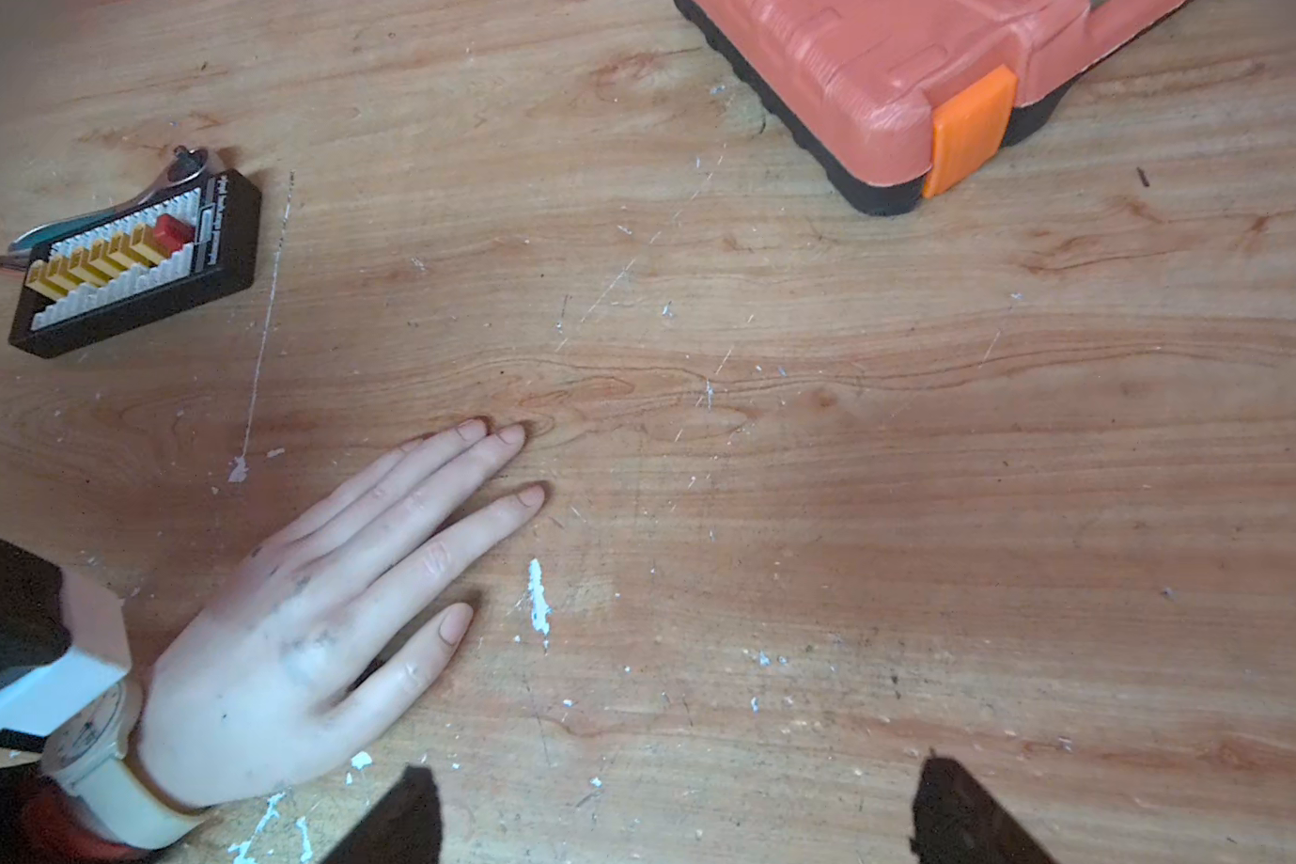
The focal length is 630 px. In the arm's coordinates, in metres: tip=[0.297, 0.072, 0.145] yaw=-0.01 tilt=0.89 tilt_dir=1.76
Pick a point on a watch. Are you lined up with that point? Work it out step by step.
Watch: pixel (89, 735)
Spot straight below the gripper: (774, 758)
Gap right in the picture ~ -0.232 m
Gap up in the picture ~ 0.003 m
Picture right, in the arm's axes = (cos(yaw), sin(yaw)) = (cos(-0.01), sin(-0.01)) = (1.000, -0.010)
Picture up, in the arm's axes = (-sin(yaw), cos(yaw)) = (0.010, 1.000)
Move = gap right * picture right + gap up * picture up = -0.232 * (1.000, -0.010) + 0.003 * (0.010, 1.000) = (-0.232, 0.005) m
Target = tip + move = (0.297, 0.072) + (-0.232, 0.005) = (0.065, 0.077) m
Length of the move = sqrt((-0.232)**2 + 0.005**2) = 0.232 m
Lined up (within 0.02 m)? 0.232 >= 0.02, so no
